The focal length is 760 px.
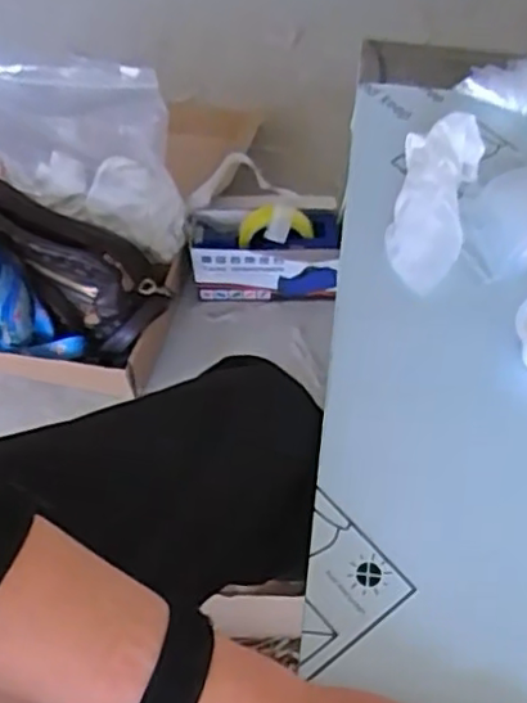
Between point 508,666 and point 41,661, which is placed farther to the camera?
point 508,666

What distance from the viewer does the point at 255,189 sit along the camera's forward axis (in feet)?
4.00

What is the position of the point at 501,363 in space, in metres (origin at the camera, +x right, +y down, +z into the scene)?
(0.152, 0.007, 0.475)

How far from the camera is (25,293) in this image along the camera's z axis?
101.7 centimetres

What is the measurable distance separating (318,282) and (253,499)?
0.68 metres

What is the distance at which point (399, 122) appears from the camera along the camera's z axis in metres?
0.63

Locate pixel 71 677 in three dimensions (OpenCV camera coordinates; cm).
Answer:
(-7.0, 11.9, 27.2)

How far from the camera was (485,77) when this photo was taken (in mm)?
623

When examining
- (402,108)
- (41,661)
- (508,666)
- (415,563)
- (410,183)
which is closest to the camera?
(41,661)

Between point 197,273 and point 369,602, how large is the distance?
758 mm

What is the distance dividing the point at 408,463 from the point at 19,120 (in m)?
0.72

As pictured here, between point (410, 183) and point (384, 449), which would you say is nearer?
point (384, 449)

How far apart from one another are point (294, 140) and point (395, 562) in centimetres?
103.1

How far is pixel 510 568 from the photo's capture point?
39.5cm

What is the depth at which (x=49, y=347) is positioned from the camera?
999 millimetres

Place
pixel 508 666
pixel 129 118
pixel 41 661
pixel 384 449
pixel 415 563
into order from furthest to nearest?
pixel 129 118 → pixel 384 449 → pixel 415 563 → pixel 508 666 → pixel 41 661

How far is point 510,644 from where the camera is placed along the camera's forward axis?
367 millimetres

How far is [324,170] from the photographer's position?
1.33m

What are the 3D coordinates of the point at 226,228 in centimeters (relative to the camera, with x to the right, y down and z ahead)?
(-4.6, -16.4, 109.1)

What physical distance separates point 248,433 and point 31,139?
2.242 ft

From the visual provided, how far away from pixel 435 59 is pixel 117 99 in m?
0.36

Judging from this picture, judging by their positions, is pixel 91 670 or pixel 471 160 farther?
pixel 471 160

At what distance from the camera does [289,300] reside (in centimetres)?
113.3
